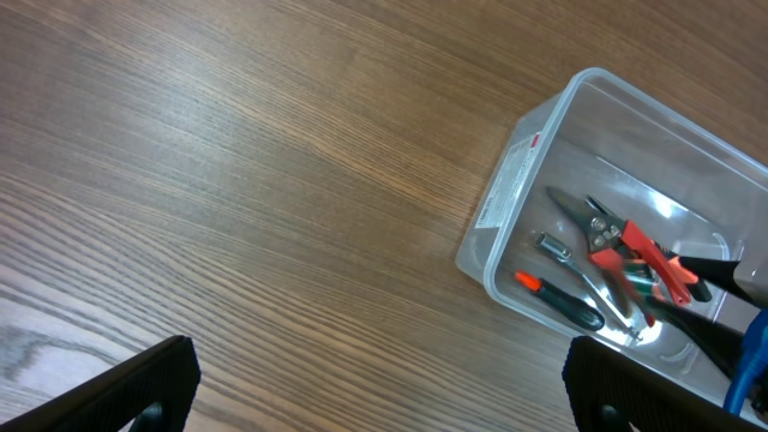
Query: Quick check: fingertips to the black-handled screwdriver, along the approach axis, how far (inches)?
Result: 8.5 inches
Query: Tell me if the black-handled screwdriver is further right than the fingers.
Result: yes
